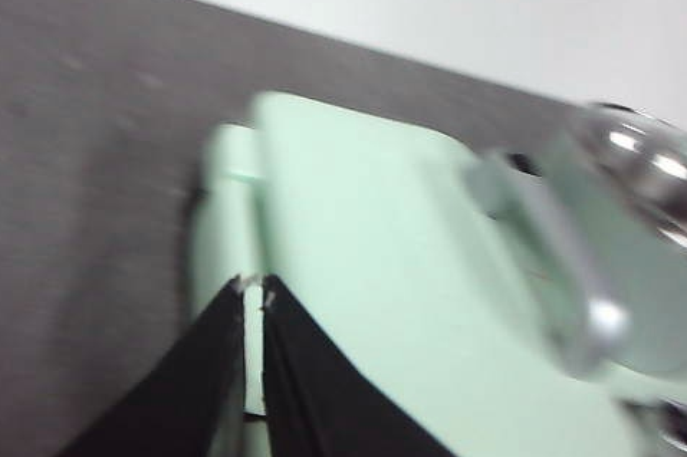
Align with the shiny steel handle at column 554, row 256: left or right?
right
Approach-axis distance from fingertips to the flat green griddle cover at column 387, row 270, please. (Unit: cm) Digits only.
17.1
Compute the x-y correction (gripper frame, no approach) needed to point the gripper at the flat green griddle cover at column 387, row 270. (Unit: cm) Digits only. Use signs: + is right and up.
6.4, -10.0
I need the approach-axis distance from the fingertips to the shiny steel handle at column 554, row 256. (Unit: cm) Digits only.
18.2
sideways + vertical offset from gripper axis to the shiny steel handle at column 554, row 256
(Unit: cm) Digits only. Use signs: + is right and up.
14.9, -9.8
